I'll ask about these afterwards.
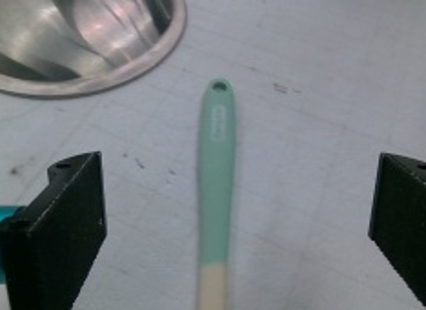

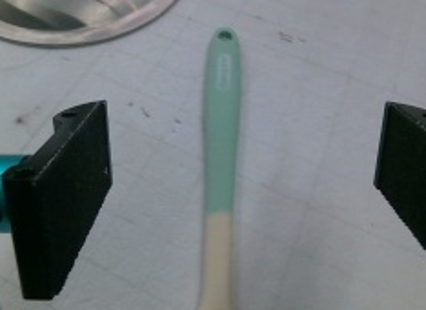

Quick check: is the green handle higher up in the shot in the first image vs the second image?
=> no
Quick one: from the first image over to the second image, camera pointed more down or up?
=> down
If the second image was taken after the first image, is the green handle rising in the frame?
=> yes
